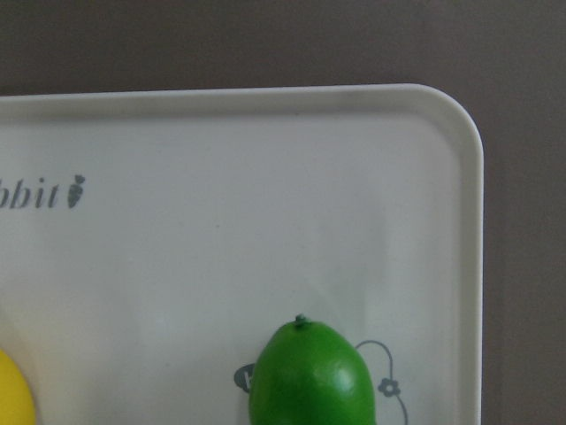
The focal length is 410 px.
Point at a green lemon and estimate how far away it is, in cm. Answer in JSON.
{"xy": [311, 380], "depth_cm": 17.0}
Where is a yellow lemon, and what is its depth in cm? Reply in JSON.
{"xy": [16, 402], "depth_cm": 18.8}
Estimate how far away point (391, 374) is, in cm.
20.5
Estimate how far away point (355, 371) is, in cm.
17.8
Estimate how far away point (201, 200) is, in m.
0.203
